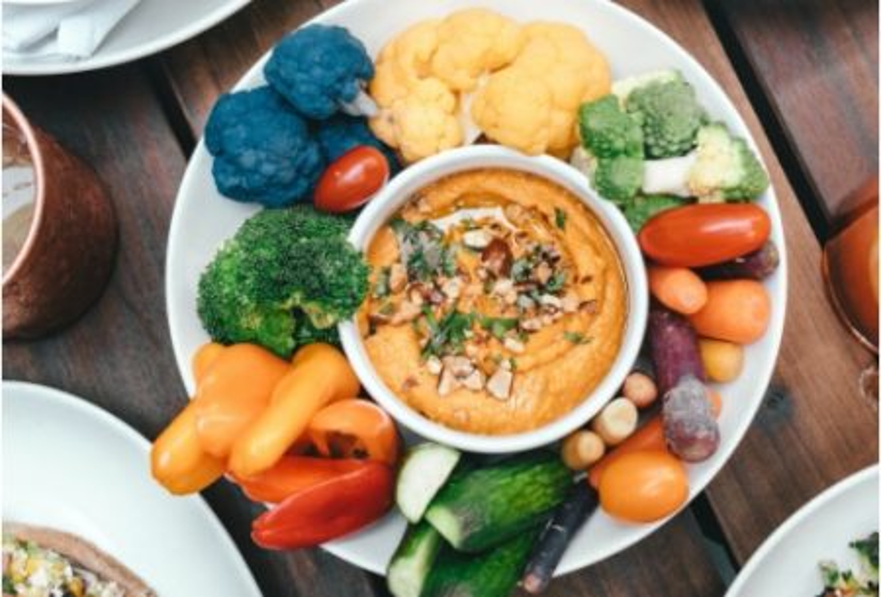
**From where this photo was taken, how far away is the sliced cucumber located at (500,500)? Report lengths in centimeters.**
74.0cm

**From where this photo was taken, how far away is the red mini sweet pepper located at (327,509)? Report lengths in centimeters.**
72.7cm

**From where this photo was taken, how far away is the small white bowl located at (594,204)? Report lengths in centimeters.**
74.1cm

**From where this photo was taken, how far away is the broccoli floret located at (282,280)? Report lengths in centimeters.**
74.5cm

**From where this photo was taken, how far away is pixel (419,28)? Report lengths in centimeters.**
75.1cm

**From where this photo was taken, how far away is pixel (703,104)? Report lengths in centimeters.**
74.8cm

